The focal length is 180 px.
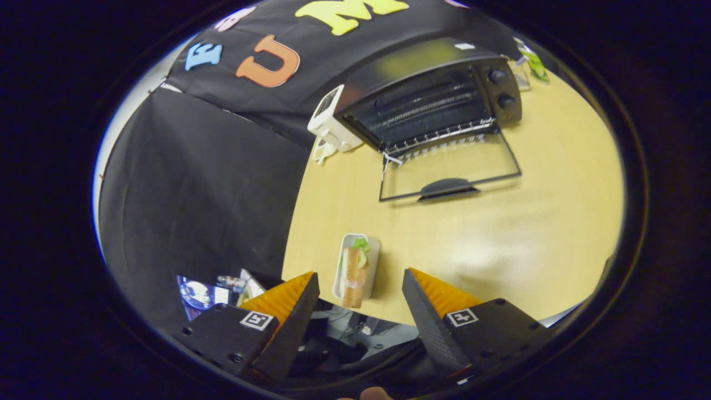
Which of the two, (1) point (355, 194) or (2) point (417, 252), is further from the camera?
(1) point (355, 194)

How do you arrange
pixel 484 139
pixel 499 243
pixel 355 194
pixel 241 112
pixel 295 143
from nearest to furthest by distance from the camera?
pixel 499 243, pixel 484 139, pixel 355 194, pixel 241 112, pixel 295 143

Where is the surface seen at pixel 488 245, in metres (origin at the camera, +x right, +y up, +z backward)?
(0.205, -0.079, -0.224)

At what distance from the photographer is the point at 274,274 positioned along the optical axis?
1.06 m

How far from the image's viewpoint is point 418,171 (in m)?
0.37

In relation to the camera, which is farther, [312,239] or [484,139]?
[312,239]

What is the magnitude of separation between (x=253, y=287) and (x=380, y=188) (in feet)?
3.01

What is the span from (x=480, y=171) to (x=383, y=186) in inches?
8.70

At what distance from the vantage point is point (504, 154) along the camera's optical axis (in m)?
0.24

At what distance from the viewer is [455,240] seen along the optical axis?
0.875 ft

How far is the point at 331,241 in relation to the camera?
447mm

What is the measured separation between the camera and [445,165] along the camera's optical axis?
0.33 metres

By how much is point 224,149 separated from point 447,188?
98.8cm

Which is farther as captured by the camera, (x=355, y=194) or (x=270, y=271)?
(x=270, y=271)

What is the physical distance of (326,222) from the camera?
19.40 inches

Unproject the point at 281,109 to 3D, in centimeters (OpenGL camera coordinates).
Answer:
(-36.5, 49.1, -65.4)

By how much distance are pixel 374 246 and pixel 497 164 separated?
0.987ft

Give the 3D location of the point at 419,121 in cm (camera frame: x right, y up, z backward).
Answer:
(14.2, 22.7, -37.6)

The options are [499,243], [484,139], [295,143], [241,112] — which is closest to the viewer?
[499,243]

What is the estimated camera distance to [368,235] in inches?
15.18

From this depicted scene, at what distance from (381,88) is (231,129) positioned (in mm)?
874

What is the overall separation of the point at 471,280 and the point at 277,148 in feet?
3.42

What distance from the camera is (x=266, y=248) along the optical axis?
99.5 cm
